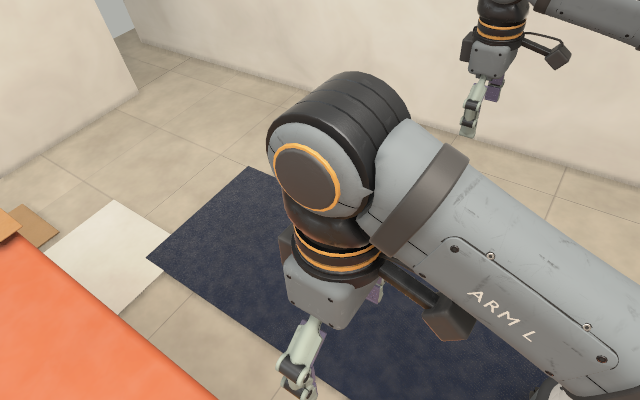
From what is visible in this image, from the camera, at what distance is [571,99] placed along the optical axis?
5.200ft

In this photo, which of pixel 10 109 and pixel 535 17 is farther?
pixel 10 109

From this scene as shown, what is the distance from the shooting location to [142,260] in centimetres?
164.2

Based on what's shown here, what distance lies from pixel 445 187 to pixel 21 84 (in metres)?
2.535

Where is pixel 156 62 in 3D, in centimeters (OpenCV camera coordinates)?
(-119.3, -100.3, 290.5)

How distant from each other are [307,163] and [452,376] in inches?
48.46

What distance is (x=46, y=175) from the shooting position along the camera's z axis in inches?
83.27

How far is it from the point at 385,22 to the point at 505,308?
187.3 centimetres

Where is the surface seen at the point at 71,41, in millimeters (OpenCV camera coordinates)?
(-1359, -867, 2178)

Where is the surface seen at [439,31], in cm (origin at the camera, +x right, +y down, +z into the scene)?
(51.5, -72.7, 171.6)

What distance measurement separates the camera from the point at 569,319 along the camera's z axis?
17.7 cm

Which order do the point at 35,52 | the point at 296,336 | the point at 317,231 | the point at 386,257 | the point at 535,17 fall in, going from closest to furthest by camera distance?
the point at 317,231
the point at 386,257
the point at 296,336
the point at 535,17
the point at 35,52

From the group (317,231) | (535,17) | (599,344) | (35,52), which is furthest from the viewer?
(35,52)

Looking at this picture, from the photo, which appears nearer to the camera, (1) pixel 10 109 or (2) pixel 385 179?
(2) pixel 385 179

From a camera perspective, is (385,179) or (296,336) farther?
(296,336)

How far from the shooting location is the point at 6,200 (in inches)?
79.02

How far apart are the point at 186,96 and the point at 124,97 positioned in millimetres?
401

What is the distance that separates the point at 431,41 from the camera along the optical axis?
1.767 m

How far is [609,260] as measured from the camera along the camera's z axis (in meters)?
1.439

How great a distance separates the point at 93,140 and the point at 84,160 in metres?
0.179

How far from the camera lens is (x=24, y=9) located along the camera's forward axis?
195.6 cm

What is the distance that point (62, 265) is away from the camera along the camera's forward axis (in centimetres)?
166.7

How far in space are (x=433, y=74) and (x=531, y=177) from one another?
64.2 cm
